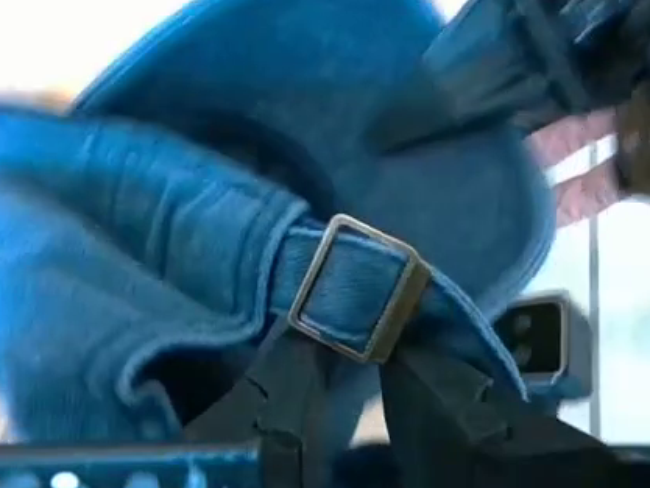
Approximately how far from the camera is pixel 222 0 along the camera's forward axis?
0.557 feet

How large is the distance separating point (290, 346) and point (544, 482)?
4.8 centimetres

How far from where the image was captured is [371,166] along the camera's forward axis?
21.4cm

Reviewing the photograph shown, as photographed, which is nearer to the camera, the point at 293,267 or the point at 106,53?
the point at 293,267

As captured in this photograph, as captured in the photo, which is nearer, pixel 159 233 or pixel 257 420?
pixel 257 420

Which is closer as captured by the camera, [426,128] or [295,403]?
[295,403]

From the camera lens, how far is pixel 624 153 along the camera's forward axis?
206 millimetres

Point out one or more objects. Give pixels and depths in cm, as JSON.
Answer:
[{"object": "brass buckle", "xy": [357, 284], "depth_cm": 10.3}]

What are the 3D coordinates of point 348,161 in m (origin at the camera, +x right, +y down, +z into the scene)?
(0.010, -0.035, 0.216)

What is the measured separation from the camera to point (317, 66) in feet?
0.669

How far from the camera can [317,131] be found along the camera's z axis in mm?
216

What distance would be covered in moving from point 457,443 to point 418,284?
3.9cm

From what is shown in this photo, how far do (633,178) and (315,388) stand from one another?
7.34 inches

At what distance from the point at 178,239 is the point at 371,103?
11.4 centimetres

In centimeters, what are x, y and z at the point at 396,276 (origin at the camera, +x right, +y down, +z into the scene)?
(1.4, 0.7, 10.1)

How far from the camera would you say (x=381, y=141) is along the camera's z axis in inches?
8.29

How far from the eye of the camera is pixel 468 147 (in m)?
0.205

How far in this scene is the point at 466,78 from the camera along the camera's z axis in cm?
19.0
